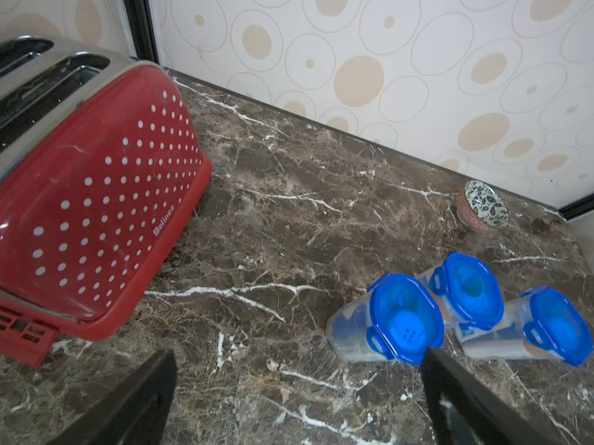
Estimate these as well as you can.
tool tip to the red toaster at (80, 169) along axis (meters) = 0.132
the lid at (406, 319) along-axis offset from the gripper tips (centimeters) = 12.6
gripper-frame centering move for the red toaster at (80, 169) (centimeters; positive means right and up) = -17.3, 3.4
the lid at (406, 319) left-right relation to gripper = right
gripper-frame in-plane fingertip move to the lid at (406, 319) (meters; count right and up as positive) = 0.113, -0.112
